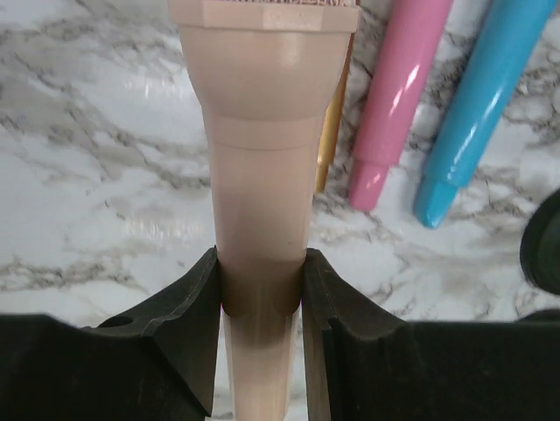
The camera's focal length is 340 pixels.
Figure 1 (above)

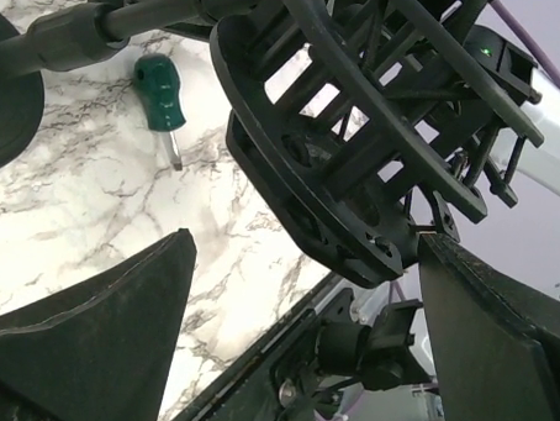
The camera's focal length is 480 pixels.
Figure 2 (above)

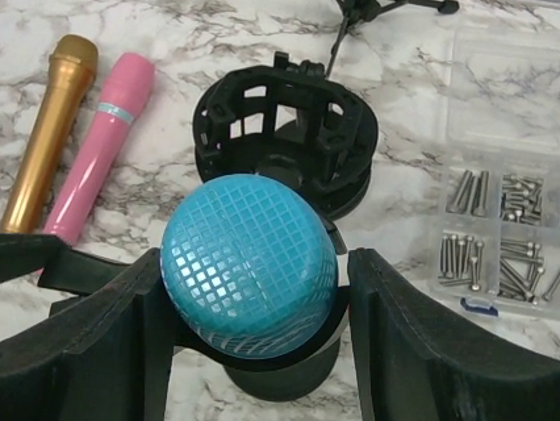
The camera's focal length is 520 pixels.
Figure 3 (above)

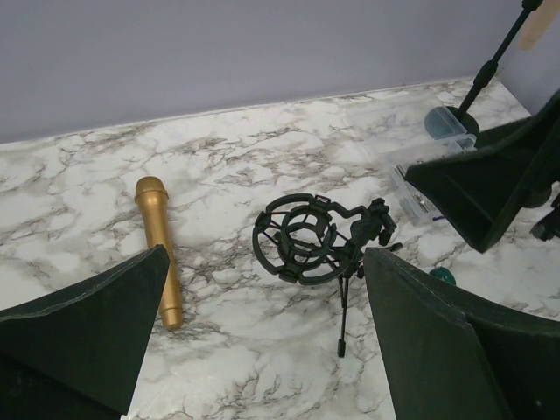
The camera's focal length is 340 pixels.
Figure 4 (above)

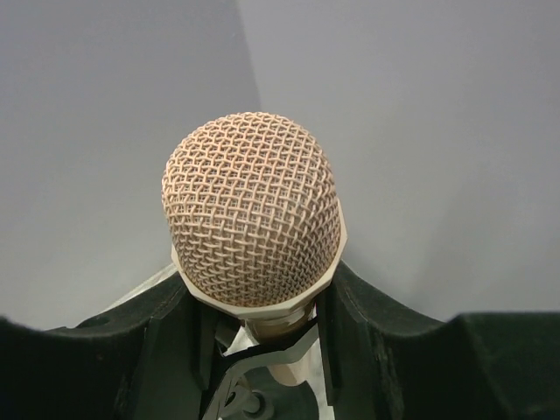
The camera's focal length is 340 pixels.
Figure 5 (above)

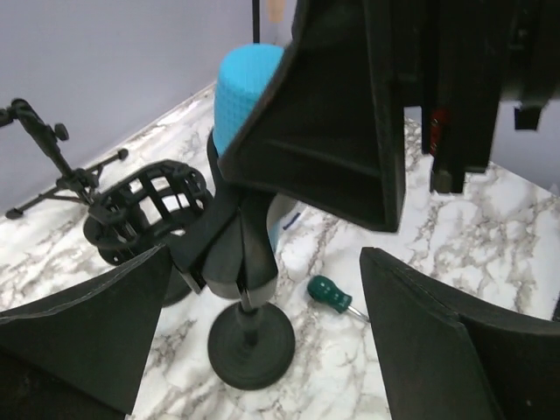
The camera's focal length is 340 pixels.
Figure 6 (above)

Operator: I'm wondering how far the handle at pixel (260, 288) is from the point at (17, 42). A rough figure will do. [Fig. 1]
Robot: Straight line: 210 mm.
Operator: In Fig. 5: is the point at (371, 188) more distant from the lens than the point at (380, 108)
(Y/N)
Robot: Y
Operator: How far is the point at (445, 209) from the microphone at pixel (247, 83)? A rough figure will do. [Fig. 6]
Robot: Just about 524 mm.
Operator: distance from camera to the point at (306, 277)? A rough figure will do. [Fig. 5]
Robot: About 91 mm from the camera.
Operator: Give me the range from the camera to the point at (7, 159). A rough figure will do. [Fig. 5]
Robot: It's 371 mm away.
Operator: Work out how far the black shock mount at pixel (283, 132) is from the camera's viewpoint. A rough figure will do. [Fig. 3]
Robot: About 335 mm.
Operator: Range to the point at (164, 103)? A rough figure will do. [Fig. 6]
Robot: Depth: 651 mm.
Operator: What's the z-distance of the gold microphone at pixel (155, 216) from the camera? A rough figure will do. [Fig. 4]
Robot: I'd estimate 499 mm.
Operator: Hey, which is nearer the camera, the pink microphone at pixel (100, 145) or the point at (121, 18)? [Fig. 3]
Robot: The pink microphone at pixel (100, 145), I think.
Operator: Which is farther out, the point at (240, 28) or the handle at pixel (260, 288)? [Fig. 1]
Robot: The handle at pixel (260, 288), it's more distant.
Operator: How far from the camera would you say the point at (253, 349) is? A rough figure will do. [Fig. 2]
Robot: Estimated at 509 mm.
